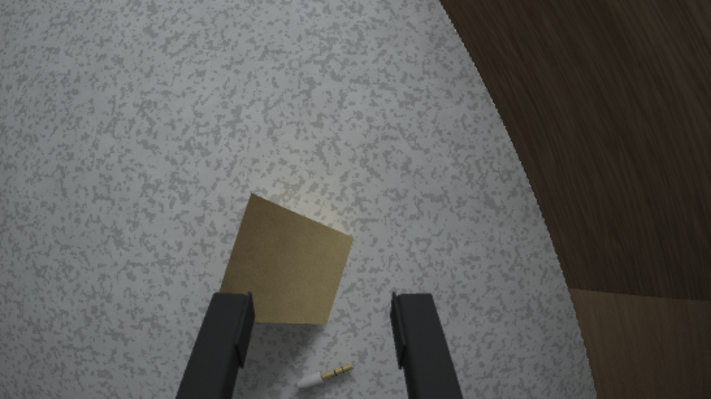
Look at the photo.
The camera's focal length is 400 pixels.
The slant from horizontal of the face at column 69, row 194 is 0°.
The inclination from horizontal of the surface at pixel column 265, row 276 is 53°.
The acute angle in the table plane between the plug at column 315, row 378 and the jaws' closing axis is 20°.
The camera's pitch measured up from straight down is 11°.
